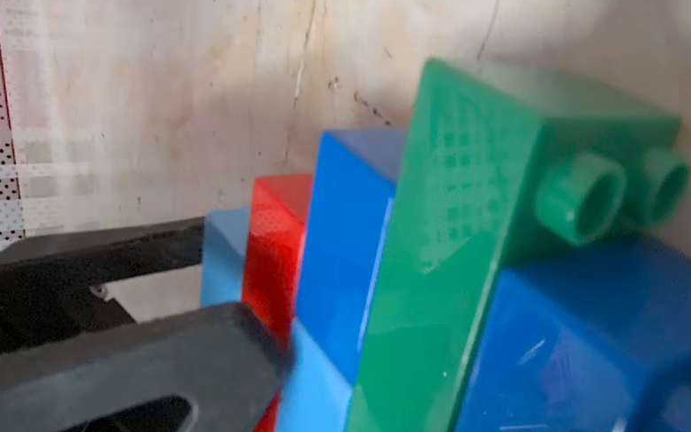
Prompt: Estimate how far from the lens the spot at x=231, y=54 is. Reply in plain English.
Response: I'd say 7.6 inches.

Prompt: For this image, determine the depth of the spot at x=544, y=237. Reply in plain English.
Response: About 2.6 inches from the camera.

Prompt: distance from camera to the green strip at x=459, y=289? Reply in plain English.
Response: The camera is 2.7 inches from the green strip at x=459, y=289.

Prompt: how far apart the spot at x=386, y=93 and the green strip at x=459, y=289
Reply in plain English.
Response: I get 2.7 inches.

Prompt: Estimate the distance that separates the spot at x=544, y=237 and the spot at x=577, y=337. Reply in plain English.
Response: Somewhere around 0.5 inches.

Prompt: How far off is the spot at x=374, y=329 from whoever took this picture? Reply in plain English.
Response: About 3.3 inches from the camera.

